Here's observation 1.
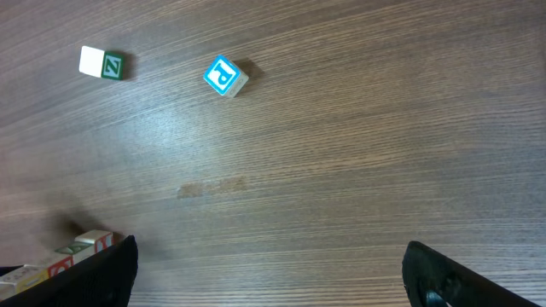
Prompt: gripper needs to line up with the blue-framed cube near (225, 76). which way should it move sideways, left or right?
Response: left

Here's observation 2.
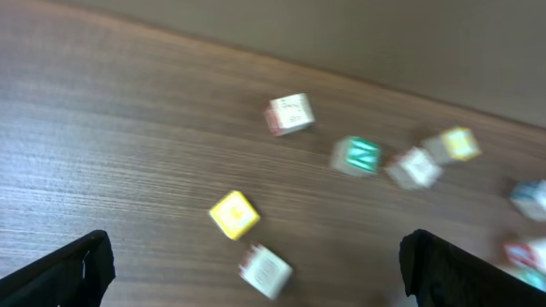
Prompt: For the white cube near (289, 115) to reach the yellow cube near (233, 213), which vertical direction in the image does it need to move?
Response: down

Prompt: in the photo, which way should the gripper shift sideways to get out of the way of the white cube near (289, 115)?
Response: left

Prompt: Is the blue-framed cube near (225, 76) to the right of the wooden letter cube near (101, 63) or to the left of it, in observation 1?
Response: right

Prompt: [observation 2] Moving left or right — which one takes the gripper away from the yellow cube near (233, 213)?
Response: right

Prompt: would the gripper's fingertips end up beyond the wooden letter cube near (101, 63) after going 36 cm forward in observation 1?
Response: yes

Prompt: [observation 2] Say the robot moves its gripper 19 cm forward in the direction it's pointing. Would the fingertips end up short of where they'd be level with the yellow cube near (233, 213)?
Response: no

